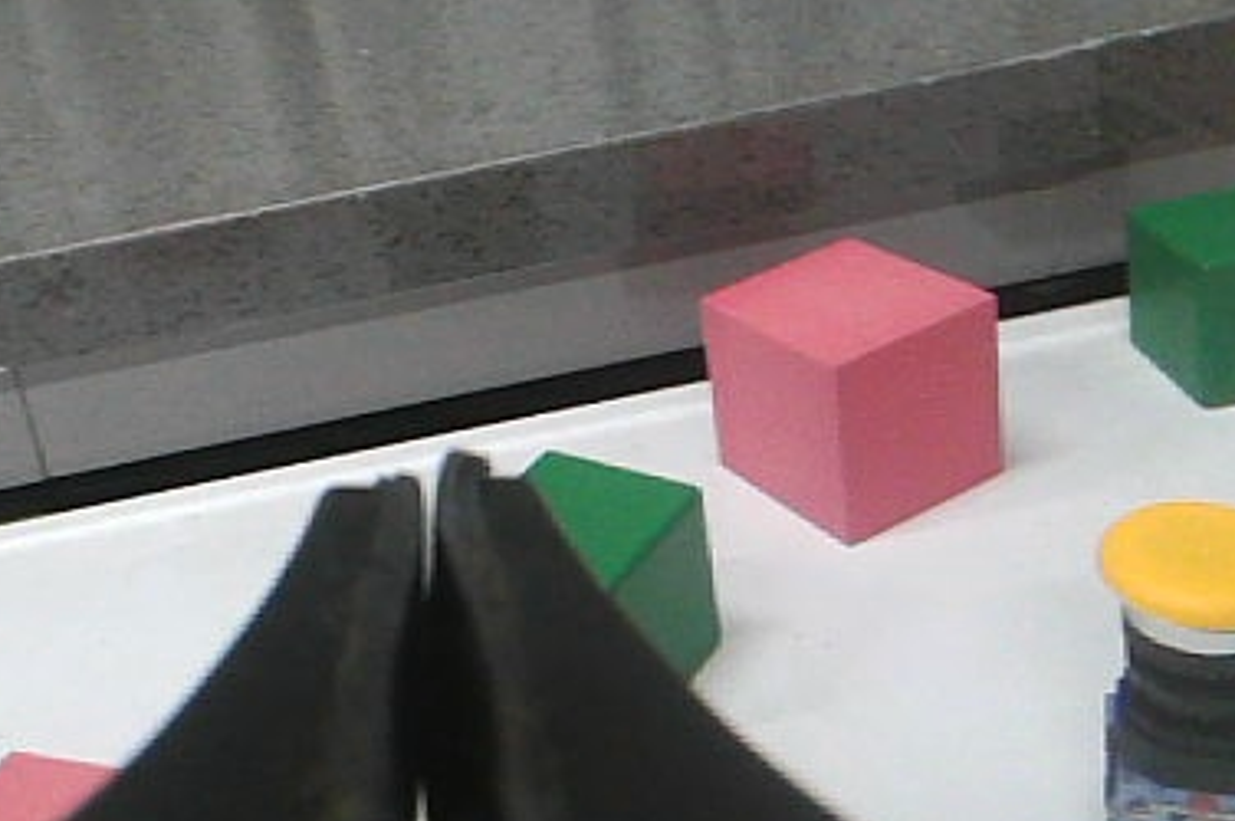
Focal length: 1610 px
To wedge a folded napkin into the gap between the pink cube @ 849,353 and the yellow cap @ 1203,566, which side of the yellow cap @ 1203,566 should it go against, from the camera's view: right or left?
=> left
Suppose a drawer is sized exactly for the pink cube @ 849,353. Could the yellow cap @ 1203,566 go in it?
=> yes
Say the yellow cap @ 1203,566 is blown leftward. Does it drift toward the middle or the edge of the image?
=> the middle
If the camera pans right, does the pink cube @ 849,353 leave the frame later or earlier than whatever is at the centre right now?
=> later
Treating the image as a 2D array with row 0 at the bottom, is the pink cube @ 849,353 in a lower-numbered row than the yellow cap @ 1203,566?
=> no
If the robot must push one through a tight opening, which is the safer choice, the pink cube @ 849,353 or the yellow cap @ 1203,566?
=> the yellow cap
